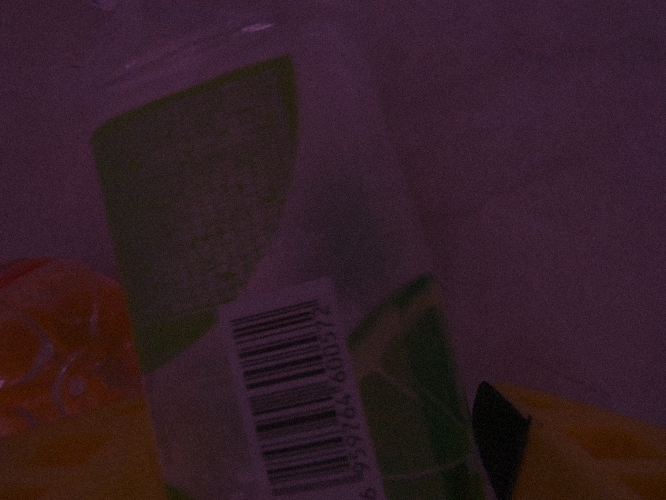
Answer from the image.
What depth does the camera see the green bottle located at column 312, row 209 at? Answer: 60 millimetres
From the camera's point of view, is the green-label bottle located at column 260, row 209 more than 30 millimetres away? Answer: yes
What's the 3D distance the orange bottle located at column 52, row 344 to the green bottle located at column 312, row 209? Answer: 71 millimetres
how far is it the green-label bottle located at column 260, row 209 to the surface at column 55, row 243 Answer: 113 millimetres
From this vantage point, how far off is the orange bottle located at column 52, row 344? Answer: 90 millimetres
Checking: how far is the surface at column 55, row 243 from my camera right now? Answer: 137 millimetres
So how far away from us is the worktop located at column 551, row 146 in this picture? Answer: 103 millimetres
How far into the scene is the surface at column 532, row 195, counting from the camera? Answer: 104 millimetres
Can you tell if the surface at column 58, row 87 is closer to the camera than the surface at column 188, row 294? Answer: no
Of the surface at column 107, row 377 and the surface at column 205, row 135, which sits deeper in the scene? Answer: the surface at column 107, row 377
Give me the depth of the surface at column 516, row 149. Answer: 105 millimetres
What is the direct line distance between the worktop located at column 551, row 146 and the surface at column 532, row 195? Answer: 13 millimetres
